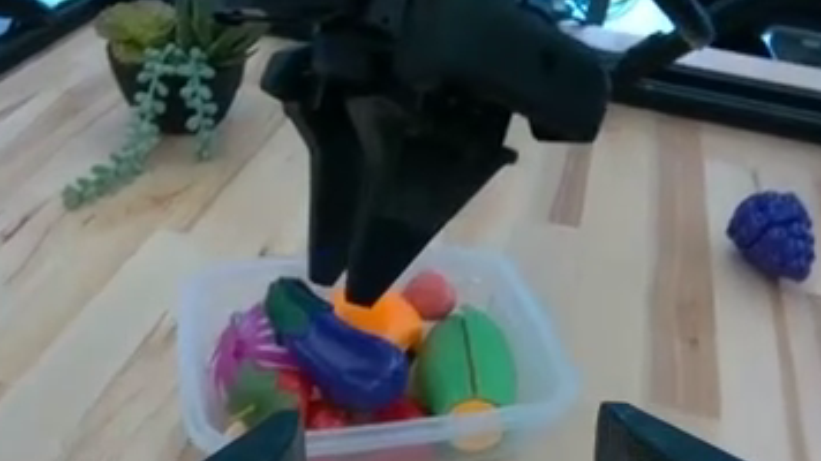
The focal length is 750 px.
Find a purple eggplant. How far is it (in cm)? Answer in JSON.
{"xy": [353, 363], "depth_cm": 32.4}
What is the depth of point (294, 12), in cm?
25.7
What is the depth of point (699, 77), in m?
0.689
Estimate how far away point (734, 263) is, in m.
0.507
